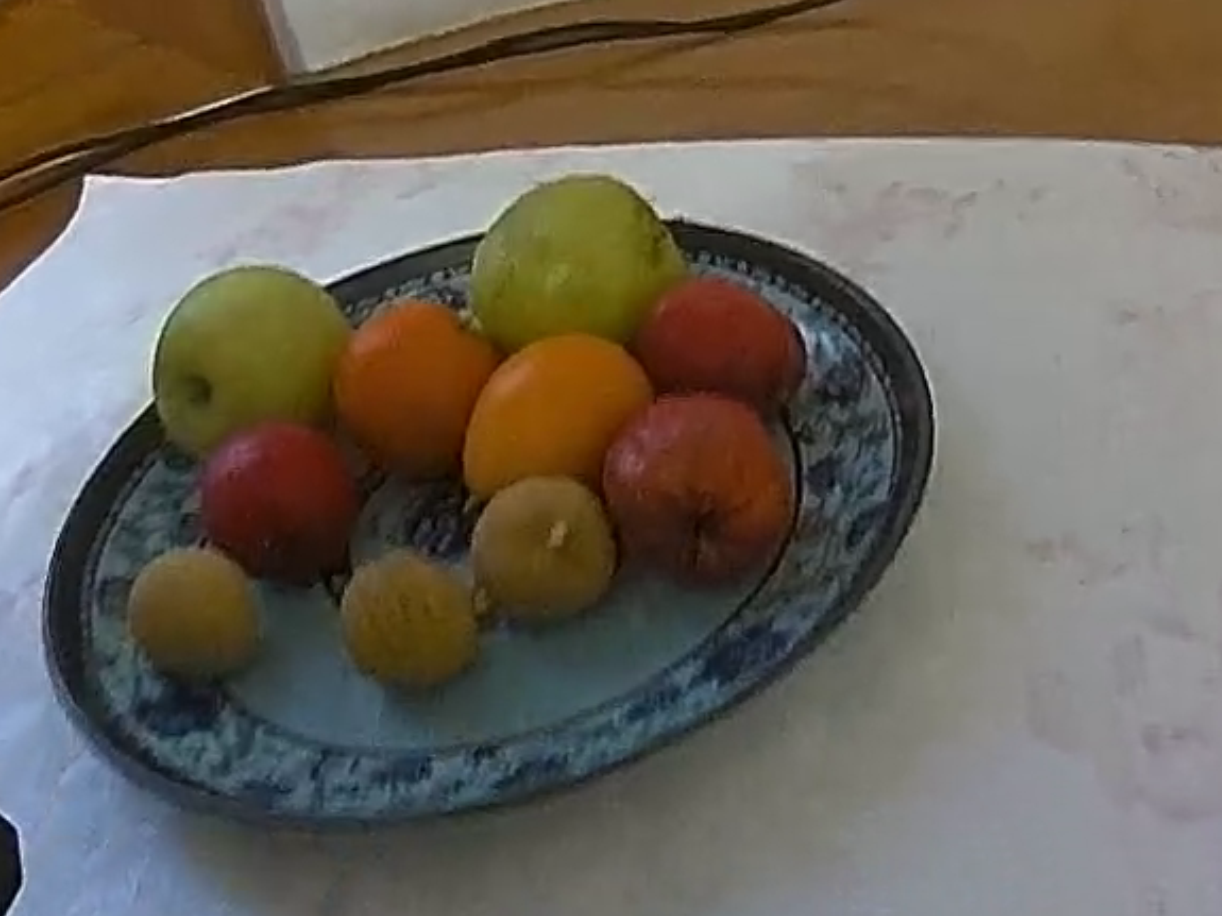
Please give distance of the brown fruit at pixel <547, 534> from the orange at pixel <404, 381>. Measure in meters. Tell me briefly.
Answer: Around 0.054 m.
I need the width of the brown fruit at pixel <547, 534>. Measure in meters. Answer in a sentence.
Answer: I'd put it at 0.024 m.
